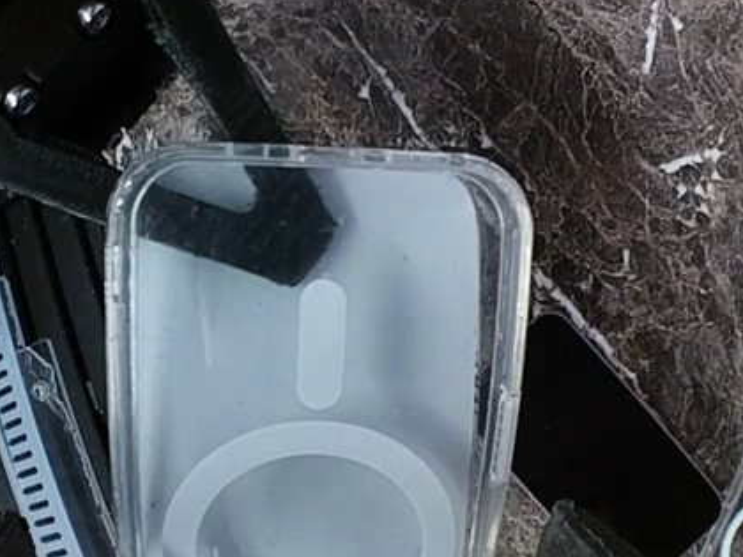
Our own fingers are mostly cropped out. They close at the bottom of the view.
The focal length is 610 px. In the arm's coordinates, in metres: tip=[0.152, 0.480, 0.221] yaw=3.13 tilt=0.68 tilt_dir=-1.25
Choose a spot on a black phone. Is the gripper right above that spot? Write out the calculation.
Black phone: pixel (593, 448)
Spot straight below the gripper: (301, 540)
Error right in the image ≈ 0.098 m
Error up in the image ≈ -0.015 m (measured parallel to the ground, though from here the point appears above the landing spot)
Image right, in the arm's axes = (cos(yaw), sin(yaw)) = (cos(3.13), sin(3.13)) = (-1.000, 0.012)
Image up, in the arm's axes = (-sin(yaw), cos(yaw)) = (-0.012, -1.000)
Move = error right × image right + error up × image up = 0.098 × (-1.000, 0.012) + (-0.015) × (-0.012, -1.000) = (-0.098, 0.016) m
New position = tip + move = (0.152, 0.480) + (-0.098, 0.016) = (0.054, 0.496) m
Length of the move = √((-0.098)² + 0.016²) = 0.099 m
Lined up (within 0.02 m)? 0.099 ≥ 0.02, so no
